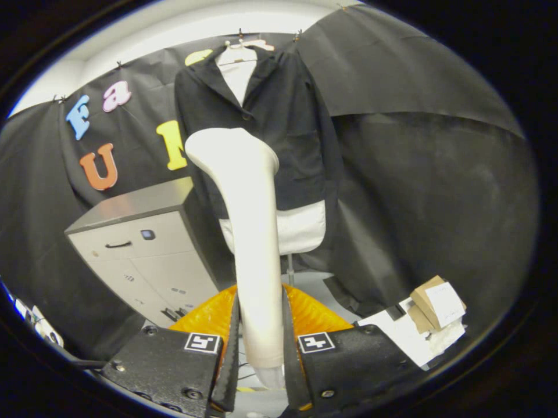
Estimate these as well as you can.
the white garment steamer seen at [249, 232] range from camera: 0.128 meters
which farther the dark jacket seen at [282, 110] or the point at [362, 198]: the point at [362, 198]
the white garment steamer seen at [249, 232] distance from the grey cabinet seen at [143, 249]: 0.492 meters
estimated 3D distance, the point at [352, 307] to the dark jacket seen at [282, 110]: 1.318 meters
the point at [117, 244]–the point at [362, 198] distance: 1.055 meters
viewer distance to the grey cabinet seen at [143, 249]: 0.428 meters
